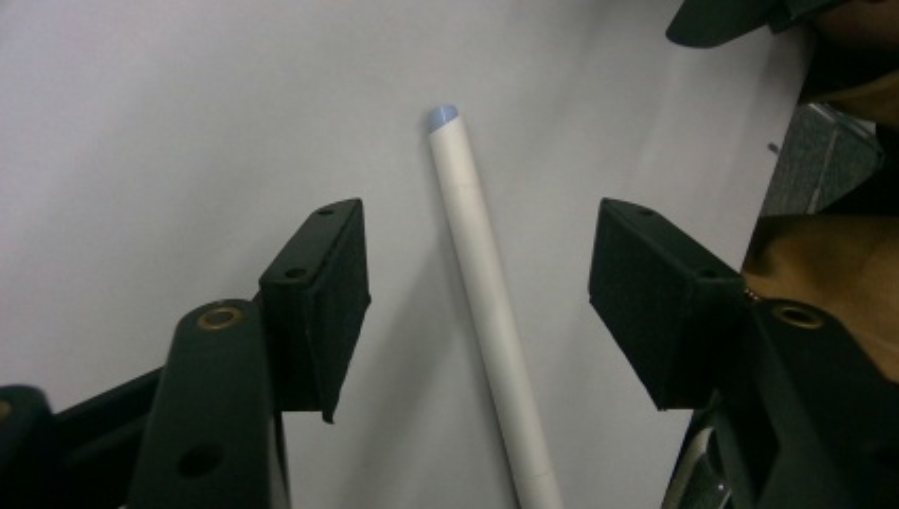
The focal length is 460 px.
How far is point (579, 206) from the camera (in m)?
0.169
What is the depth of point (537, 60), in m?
0.176
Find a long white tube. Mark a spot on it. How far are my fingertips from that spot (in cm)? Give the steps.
Where the fingertips would meet: at (490, 262), depth ≈ 11.2 cm
Long white tube: at (461, 183), depth ≈ 15.0 cm
Forward = object depth - fingertip depth = 15.0 - 11.2 = 3.8 cm
Right of the fingertips ≈ -0.6 cm
Down from the fingertips ≈ -2.5 cm
Total distance = √(forward² + right² + down²) = √(3.8² + (-0.6)² + (-2.5)²) = 4.6 cm
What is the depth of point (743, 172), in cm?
18.8
